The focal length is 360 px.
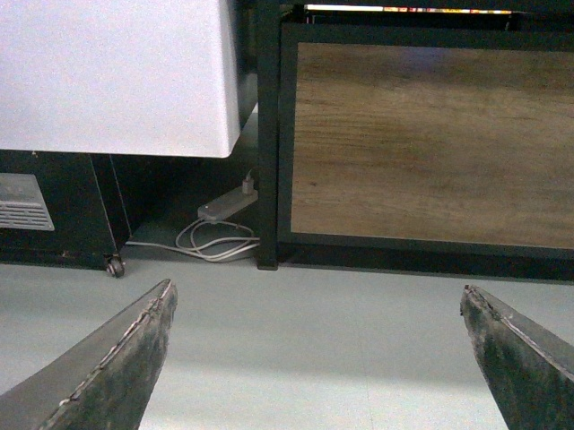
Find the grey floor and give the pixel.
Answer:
(315, 313)

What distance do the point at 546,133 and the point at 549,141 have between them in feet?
0.06

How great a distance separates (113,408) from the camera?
0.07 metres

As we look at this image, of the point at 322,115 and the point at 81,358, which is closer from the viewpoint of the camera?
the point at 81,358

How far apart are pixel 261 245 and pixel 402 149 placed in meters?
0.39

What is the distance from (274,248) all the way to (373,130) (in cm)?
36.2

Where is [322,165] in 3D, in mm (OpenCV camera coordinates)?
(75, -113, 747)

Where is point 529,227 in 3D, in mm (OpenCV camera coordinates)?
(537, 17, 783)

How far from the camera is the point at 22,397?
0.194 feet

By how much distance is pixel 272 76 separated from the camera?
655 mm

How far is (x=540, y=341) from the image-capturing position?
7.4 centimetres

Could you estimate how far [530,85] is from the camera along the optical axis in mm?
632

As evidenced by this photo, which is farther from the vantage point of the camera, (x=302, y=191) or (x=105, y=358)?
(x=302, y=191)

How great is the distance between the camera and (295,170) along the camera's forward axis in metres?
0.76

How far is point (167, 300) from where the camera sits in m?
0.09

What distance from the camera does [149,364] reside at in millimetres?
84

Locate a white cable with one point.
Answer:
(220, 236)

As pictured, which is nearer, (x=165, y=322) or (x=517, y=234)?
(x=165, y=322)
